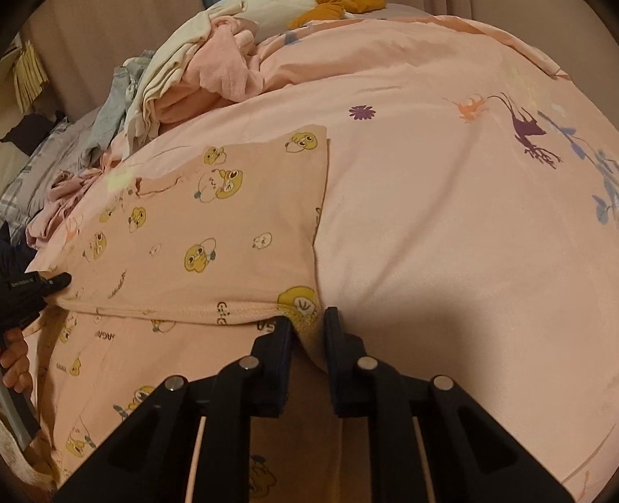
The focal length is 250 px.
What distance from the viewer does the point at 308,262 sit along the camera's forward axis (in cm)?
13.0

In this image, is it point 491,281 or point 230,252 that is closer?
point 491,281

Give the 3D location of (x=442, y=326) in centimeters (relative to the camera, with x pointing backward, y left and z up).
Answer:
(-9.5, -5.9, -3.3)

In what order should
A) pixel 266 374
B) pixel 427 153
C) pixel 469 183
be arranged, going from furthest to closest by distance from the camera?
pixel 427 153, pixel 469 183, pixel 266 374

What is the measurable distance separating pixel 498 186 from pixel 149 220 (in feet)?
0.93

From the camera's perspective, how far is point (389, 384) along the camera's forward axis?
65 mm

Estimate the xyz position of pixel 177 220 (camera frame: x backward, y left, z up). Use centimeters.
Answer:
(-18.2, 10.8, 2.5)

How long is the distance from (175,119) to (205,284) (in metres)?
0.32

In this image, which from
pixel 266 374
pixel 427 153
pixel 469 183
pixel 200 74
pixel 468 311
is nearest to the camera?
pixel 266 374

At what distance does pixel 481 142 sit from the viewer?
0.501 feet

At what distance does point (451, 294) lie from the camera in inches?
3.99

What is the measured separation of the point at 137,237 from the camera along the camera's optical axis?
18.7 cm

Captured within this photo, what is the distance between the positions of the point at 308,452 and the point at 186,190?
220mm

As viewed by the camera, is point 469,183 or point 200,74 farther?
point 200,74

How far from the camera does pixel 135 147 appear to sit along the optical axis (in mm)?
309

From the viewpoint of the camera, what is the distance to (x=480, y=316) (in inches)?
3.62

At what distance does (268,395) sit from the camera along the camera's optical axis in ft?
0.22

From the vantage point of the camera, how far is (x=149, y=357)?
0.384 ft

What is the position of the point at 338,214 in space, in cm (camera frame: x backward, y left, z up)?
(-14.5, -1.7, 2.2)

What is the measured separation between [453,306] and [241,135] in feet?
0.81

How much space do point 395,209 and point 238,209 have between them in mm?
105

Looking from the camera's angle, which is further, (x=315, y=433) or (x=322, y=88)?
(x=322, y=88)

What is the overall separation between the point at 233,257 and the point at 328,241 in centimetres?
5.8
